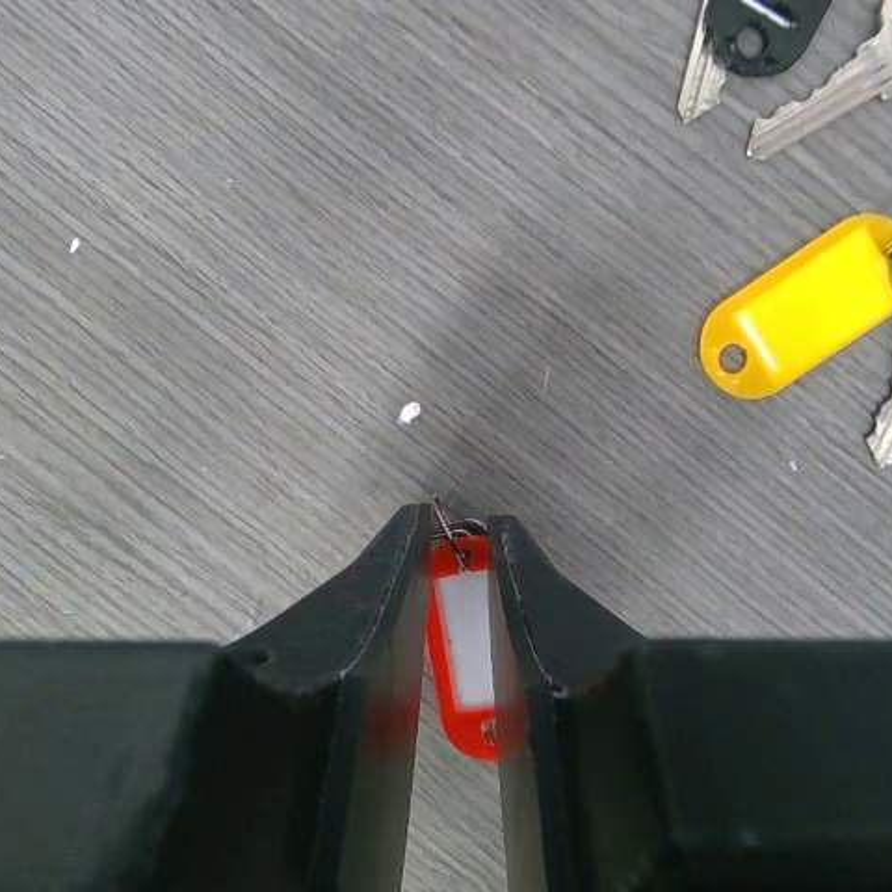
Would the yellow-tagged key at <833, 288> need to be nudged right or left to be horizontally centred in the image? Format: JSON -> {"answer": "left"}
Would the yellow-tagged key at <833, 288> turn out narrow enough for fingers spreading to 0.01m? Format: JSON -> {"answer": false}
